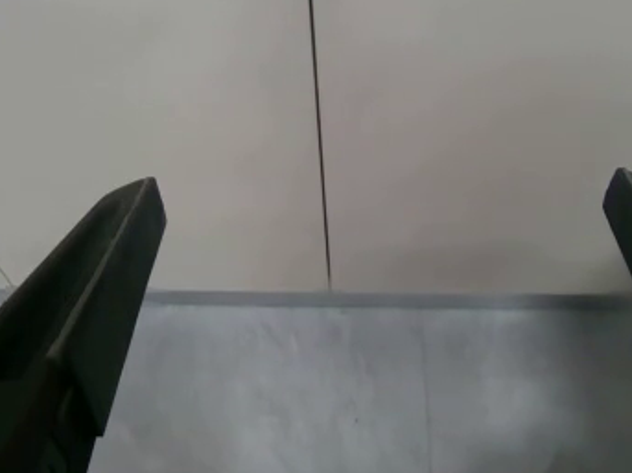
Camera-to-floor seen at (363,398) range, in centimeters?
around 76.6 centimeters
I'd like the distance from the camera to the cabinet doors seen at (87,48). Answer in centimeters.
around 48.3 centimeters
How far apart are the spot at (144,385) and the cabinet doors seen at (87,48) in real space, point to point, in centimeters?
around 45.8 centimeters
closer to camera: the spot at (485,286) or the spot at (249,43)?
the spot at (249,43)
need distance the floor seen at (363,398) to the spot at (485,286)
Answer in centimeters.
around 21.1 centimeters
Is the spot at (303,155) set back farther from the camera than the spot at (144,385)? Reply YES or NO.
NO
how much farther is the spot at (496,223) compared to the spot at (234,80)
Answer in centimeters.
around 12.2 centimeters
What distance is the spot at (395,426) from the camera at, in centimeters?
around 74.6 centimeters
